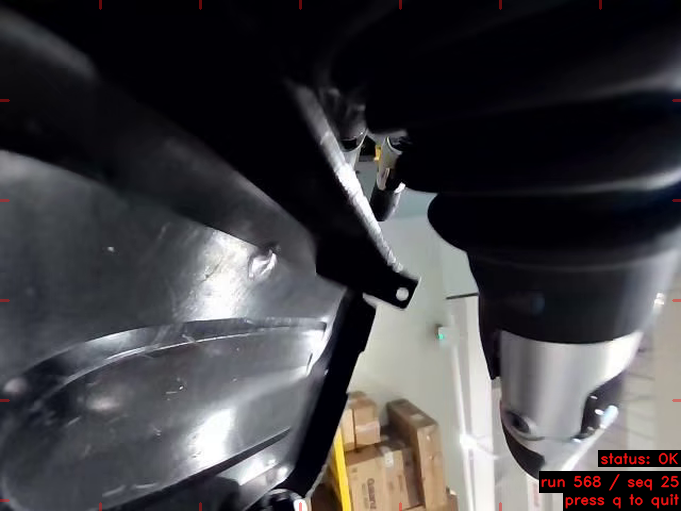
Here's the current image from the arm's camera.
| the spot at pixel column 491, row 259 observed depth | 68 millimetres |
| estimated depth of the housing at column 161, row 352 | 71 millimetres |
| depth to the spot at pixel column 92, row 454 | 69 millimetres |
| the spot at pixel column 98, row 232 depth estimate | 62 millimetres |
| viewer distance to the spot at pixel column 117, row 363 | 66 millimetres |
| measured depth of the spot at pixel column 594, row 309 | 66 millimetres |
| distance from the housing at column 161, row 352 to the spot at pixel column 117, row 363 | 8 millimetres |
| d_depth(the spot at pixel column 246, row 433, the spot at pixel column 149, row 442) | 21 millimetres |
